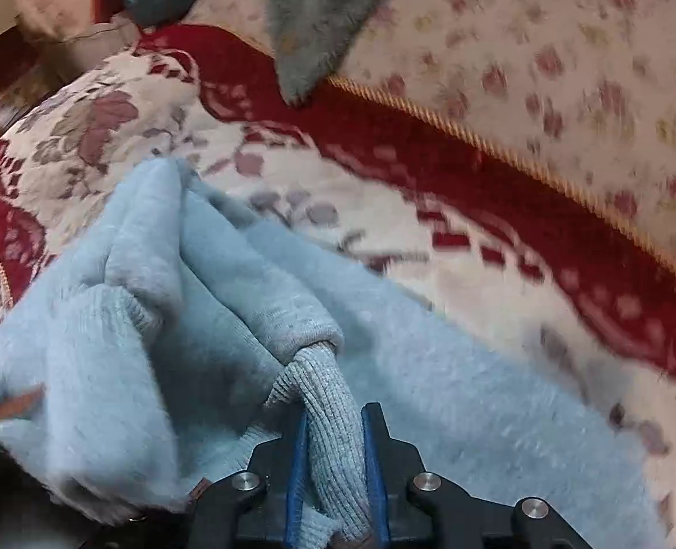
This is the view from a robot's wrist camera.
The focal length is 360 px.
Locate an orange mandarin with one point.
no orange mandarin in this image

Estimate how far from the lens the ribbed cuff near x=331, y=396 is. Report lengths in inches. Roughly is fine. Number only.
4

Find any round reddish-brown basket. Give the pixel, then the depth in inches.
no round reddish-brown basket visible

